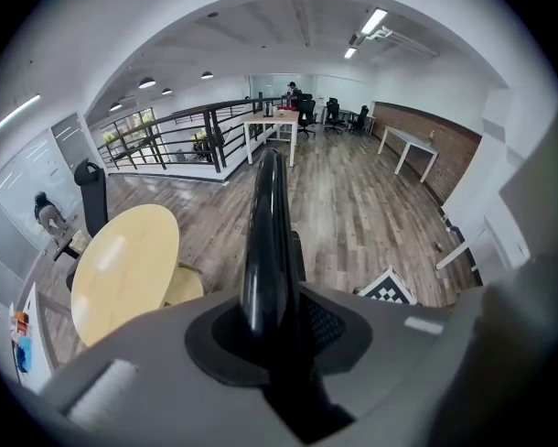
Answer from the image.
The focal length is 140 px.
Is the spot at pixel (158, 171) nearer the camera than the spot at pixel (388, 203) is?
Nope

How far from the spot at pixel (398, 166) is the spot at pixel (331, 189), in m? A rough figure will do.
1.8 metres

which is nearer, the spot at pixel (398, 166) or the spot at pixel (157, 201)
The spot at pixel (157, 201)

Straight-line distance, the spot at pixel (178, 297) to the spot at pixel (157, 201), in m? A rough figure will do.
1.7 metres

